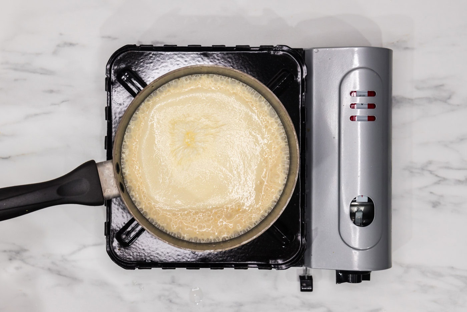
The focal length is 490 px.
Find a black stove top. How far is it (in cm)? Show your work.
Pixel: (249, 62)
Endpoints: (206, 47), (207, 266)
Size in the image = √((207 − 206)² + (266 − 47)²) = 219 px
True size ≈ 26.6 cm
Distance = focal length × true size / size in the image = 490 × 26.6 / 219 = 59.5 cm
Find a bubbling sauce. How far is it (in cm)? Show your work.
Pixel: (205, 158)
Endpoints: (135, 204), (274, 110)
Size in the image = √((274 − 135)² + (204 − 110)²) = 168 px
True size ≈ 19.5 cm
Distance = focal length × true size / size in the image = 490 × 19.5 / 168 = 56.9 cm
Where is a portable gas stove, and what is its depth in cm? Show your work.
Pixel: (327, 157)
Endpoints: (107, 129), (390, 174)
Size in the image = √((390 − 107)² + (174 − 129)²) = 287 px
True size ≈ 34.8 cm
Distance = focal length × true size / size in the image = 490 × 34.8 / 287 = 59.4 cm
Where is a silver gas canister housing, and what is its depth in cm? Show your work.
Pixel: (349, 161)
Endpoints: (349, 48), (349, 280)
Size in the image = 280 − 48 = 232 px
True size ≈ 28.4 cm
Distance = focal length × true size / size in the image = 490 × 28.4 / 232 = 60.0 cm
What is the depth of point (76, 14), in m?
0.658
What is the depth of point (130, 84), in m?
0.587
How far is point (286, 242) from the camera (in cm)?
59.1
